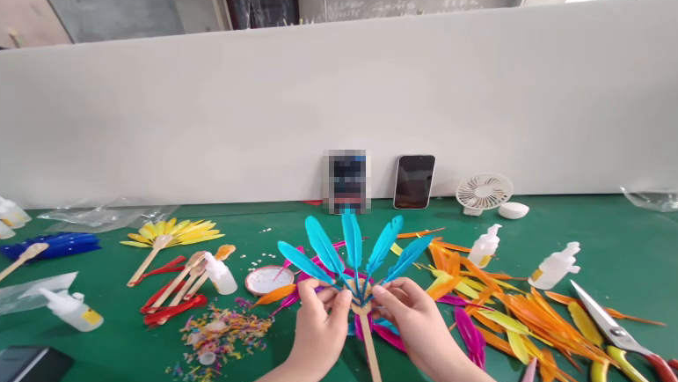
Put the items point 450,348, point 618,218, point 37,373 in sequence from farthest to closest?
point 618,218 → point 37,373 → point 450,348

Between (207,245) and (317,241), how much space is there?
1.045 feet

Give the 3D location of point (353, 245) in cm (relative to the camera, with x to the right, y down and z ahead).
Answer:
(1.7, 8.3, 32.3)

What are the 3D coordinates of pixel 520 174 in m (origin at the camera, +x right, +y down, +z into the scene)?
(0.421, -0.043, 0.736)

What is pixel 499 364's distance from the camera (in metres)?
0.277

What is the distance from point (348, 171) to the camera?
0.618 meters

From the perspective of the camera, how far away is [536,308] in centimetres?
35.2

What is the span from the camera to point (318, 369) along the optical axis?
0.222 m

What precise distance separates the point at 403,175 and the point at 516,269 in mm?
927

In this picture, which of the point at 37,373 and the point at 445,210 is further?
the point at 445,210

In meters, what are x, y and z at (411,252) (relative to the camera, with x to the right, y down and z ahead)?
(0.084, 0.095, 0.326)

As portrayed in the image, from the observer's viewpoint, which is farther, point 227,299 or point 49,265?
point 49,265

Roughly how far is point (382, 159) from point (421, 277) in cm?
38.4

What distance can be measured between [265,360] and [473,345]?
24.0cm

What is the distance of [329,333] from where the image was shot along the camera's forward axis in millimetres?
241

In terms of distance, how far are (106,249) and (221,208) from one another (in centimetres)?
26.3

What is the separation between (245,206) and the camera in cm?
68.4

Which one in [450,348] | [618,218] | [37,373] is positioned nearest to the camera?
[450,348]

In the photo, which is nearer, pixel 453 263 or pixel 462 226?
pixel 453 263

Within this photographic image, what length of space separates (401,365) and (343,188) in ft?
1.432

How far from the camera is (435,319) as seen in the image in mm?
254

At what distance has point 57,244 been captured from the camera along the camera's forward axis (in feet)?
1.701

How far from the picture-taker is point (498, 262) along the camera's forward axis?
461 millimetres
